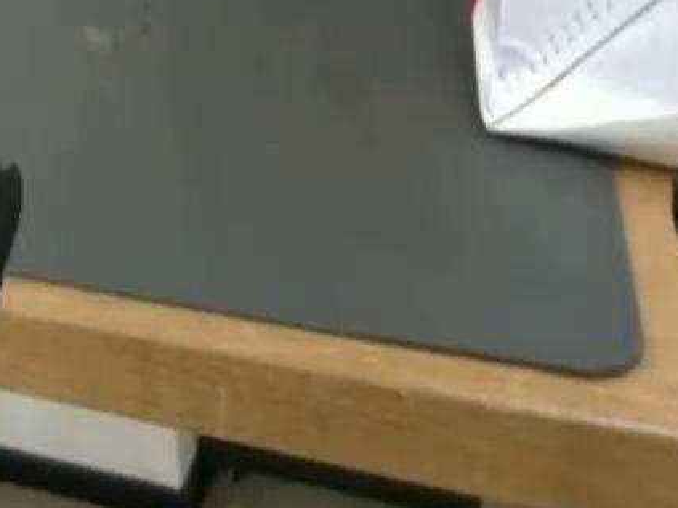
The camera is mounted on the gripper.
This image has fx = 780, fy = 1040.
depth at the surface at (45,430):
4.1 ft
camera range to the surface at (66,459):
4.1 ft
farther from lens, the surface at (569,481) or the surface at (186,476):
The surface at (186,476)
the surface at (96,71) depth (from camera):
1.1 ft
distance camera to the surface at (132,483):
4.1 ft
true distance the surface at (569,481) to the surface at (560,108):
0.4 ft
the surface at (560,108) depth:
0.9 ft
